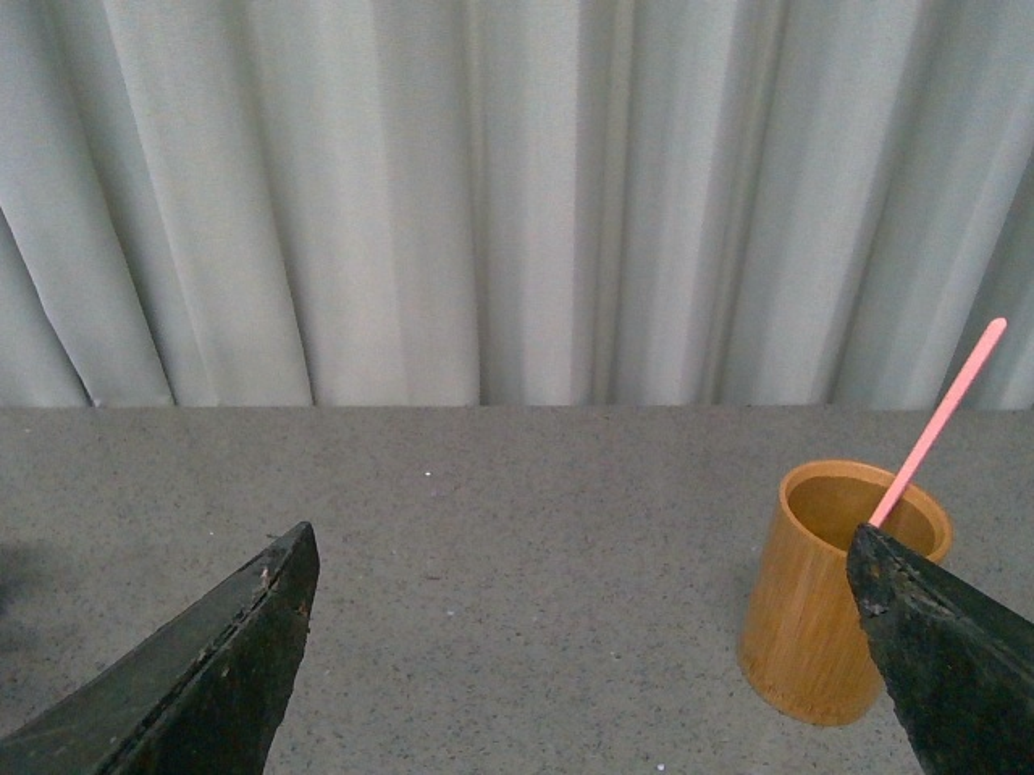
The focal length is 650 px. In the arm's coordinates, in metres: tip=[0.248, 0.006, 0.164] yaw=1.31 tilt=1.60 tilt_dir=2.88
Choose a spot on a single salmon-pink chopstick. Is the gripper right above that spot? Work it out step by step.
Single salmon-pink chopstick: at (939, 425)
Where the gripper would land: below the picture
Error right in the picture ≈ 0.208 m
Error up in the picture ≈ 0.207 m
Picture right, in the arm's axes = (cos(yaw), sin(yaw)) = (cos(1.31), sin(1.31)) = (0.258, 0.966)
Picture up, in the arm's axes = (-sin(yaw), cos(yaw)) = (-0.966, 0.258)
Move = error right × picture right + error up × picture up = 0.208 × (0.258, 0.966) + 0.207 × (-0.966, 0.258) = (-0.146, 0.254) m
New position = tip + move = (0.248, 0.006) + (-0.146, 0.254) = (0.102, 0.260) m
Distance to move = √((-0.146)² + 0.254²) = 0.293 m
Lined up (within 0.02 m)? 0.293 ≥ 0.02, so no
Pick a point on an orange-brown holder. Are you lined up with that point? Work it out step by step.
Orange-brown holder: at (832, 604)
Where the gripper would land: below the picture
Error right in the picture ≈ 0.143 m
Error up in the picture ≈ 0.152 m
Picture right, in the arm's axes = (cos(yaw), sin(yaw)) = (cos(1.31), sin(1.31)) = (0.258, 0.966)
Picture up, in the arm's axes = (-sin(yaw), cos(yaw)) = (-0.966, 0.258)
Move = error right × picture right + error up × picture up = 0.143 × (0.258, 0.966) + 0.152 × (-0.966, 0.258) = (-0.110, 0.177) m
New position = tip + move = (0.248, 0.006) + (-0.110, 0.177) = (0.138, 0.183) m
Distance to move = √((-0.110)² + 0.177²) = 0.208 m
Lined up (within 0.02 m)? 0.208 ≥ 0.02, so no
